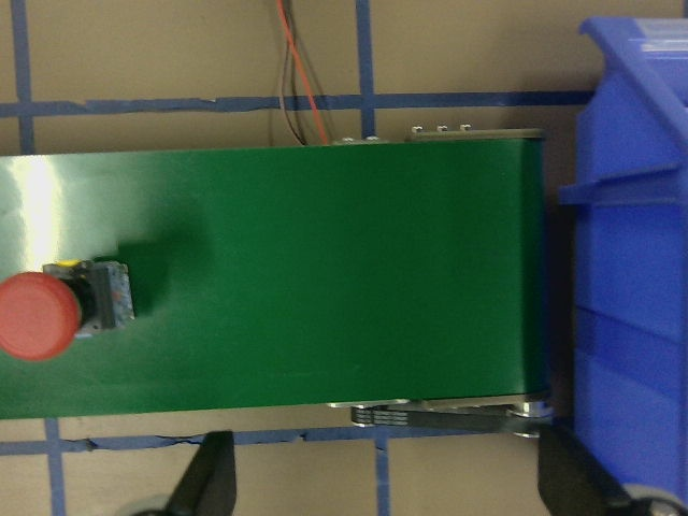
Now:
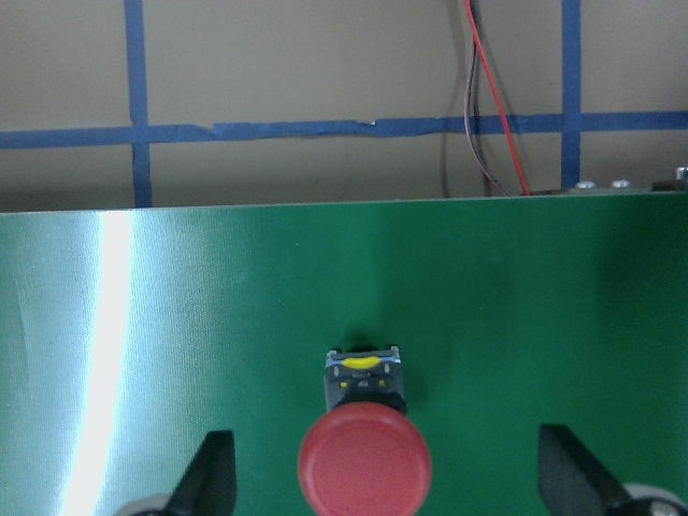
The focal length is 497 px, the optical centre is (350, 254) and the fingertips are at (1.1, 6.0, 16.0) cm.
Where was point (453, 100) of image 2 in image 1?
[275, 83]
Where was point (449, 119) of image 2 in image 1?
[273, 98]
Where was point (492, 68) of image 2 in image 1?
[304, 59]
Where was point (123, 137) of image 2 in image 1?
[11, 110]
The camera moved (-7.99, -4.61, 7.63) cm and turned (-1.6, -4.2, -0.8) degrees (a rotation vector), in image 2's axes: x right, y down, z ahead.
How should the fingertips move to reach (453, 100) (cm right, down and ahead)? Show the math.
Same point in image 1: (275, 83)
Lens distortion: small
Corrected for the turn = (275, 83) rotated by (1.6, 4.2, 0.8) degrees = (314, 68)
Parallax in x = 314 − 453 = -139 px
Pixels from centre = 314 − 350 = -36 px
Depth = (focal length × move right − pixels from centre × move ahead) / parallax = (497 × (-7.99) − (-36) × 7.63) / (-139) = (-3971.03 − (-274.68)) / (-139) = -3696.35 / (-139) = 26.6 cm
Right of the camera = (x − centre x) × depth / focal length = (453 − 350) × 26.6 / 497 = 5.5 cm
Down from the camera = (y − centre y) × depth / focal length = (100 − 254) × 26.6 / 497 = -8.2 cm
Offset = (right, down, depth) − fingertips = (5.5, -8.2, 26.6) − (1.1, 6.0, 16.0) = (4.4, -14.2, 10.6) cm
If I closed now, would that point be between the fingertips? no
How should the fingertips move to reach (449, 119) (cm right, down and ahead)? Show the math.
Same point in image 1: (273, 98)
Lens distortion: small
Corrected for the turn = (273, 98) rotated by (1.6, 4.2, 0.8) degrees = (312, 83)
Parallax in x = 312 − 449 = -137 px
Pixels from centre = 312 − 350 = -38 px
Depth = (focal length × move right − pixels from centre × move ahead) / parallax = (497 × (-7.99) − (-38) × 7.63) / (-137) = (-3971.03 − (-289.94)) / (-137) = -3681.09 / (-137) = 26.9 cm
Right of the camera = (x − centre x) × depth / focal length = (449 − 350) × 26.9 / 497 = 5.4 cm
Down from the camera = (y − centre y) × depth / focal length = (119 − 254) × 26.9 / 497 = -7.3 cm
Offset = (right, down, depth) − fingertips = (5.4, -7.3, 26.9) − (1.1, 6.0, 16.0) = (4.3, -13.3, 10.9) cm
If I closed now, would that point be between the fingertips? no
